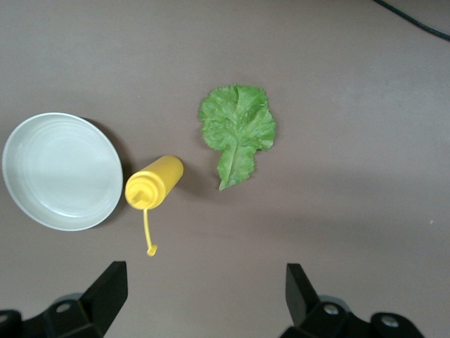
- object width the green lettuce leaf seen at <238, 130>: 10.8 centimetres
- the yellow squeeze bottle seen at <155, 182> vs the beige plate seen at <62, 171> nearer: The yellow squeeze bottle
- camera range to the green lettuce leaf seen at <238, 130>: 42.3 centimetres
